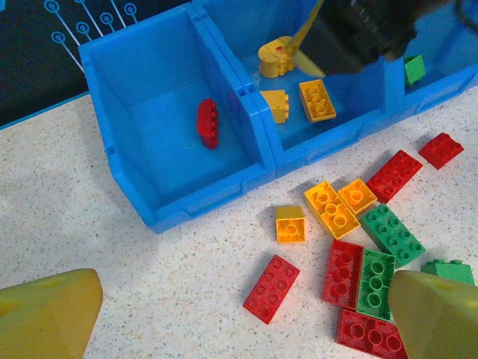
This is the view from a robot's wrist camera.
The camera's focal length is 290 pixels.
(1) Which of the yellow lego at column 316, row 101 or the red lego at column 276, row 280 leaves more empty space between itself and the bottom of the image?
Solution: the yellow lego
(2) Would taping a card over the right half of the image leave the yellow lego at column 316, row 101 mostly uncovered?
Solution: no
